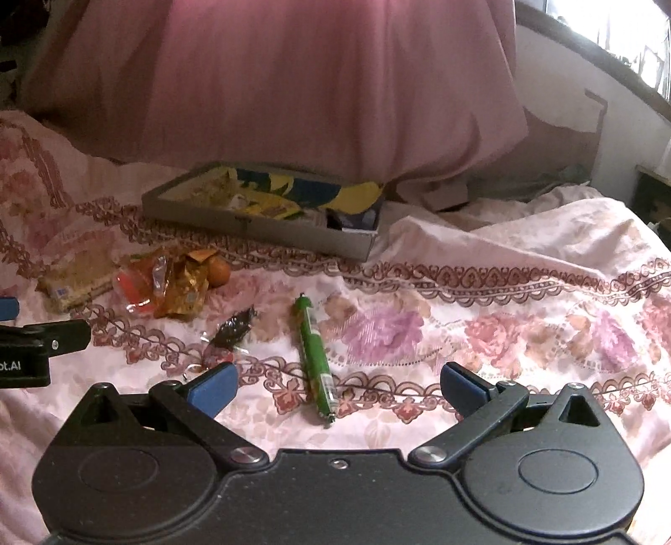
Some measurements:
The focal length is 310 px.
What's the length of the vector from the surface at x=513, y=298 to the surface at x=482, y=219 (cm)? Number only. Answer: 21.1
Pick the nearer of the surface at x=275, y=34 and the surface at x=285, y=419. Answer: surface at x=285, y=419
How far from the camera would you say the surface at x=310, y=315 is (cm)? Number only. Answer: 30.0
